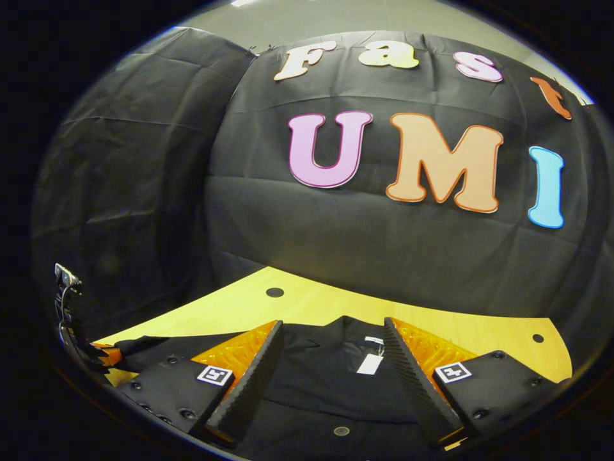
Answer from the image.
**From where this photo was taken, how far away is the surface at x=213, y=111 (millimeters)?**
805 millimeters

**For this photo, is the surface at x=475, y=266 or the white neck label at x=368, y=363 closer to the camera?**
The white neck label at x=368, y=363

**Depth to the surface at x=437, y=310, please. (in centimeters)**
50.8 centimeters

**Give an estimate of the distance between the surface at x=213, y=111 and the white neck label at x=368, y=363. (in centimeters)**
122.6 centimeters

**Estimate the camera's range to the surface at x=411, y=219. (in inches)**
22.1 inches

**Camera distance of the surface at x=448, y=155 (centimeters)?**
47.1 centimeters

